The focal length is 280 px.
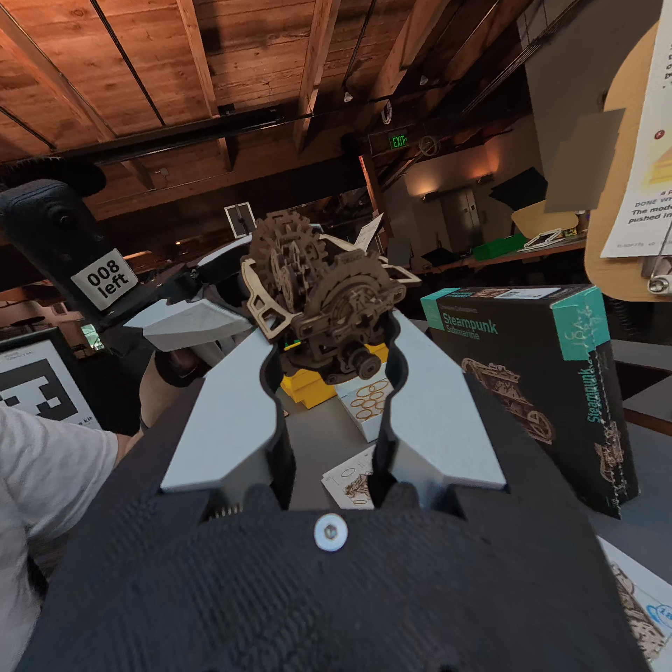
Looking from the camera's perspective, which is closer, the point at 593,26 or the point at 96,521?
the point at 96,521

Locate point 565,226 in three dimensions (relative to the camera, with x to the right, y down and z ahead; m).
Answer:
(1.415, -0.677, 1.738)

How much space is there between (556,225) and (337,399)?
2014mm

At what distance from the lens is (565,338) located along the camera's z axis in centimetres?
18.2

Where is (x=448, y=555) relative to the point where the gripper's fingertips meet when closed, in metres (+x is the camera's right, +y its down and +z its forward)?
(0.020, 0.050, -0.106)

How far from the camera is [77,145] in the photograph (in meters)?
3.38

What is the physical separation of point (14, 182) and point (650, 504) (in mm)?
2282

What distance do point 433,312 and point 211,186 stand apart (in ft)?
18.02

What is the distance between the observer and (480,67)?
444.2cm

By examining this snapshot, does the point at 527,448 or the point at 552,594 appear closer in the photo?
the point at 552,594

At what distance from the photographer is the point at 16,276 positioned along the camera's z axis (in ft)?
12.92

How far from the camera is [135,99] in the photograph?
10.049ft

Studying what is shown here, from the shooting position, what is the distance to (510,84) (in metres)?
4.79

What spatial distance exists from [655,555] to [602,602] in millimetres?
235

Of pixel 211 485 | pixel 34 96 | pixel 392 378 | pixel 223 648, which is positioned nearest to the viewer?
pixel 223 648

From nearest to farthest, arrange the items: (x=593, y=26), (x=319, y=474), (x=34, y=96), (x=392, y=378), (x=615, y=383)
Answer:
(x=392, y=378) → (x=615, y=383) → (x=319, y=474) → (x=34, y=96) → (x=593, y=26)

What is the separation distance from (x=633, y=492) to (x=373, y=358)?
0.25 meters

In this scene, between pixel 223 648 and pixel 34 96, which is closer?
pixel 223 648

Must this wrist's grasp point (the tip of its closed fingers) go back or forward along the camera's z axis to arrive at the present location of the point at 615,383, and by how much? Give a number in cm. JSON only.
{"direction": "forward", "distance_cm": 4.0}

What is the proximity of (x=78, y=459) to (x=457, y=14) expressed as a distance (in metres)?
5.46

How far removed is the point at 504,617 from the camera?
4.1 centimetres

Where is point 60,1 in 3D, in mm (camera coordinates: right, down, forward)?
(-2002, -2429, 2048)

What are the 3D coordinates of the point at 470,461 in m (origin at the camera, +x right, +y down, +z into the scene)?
(0.031, 0.029, 0.066)

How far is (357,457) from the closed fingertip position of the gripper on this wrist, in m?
0.28

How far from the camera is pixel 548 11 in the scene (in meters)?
3.53

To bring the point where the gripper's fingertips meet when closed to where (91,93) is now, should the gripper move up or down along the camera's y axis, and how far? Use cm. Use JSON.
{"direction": "up", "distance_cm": 241.5}

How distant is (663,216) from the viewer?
23.4cm
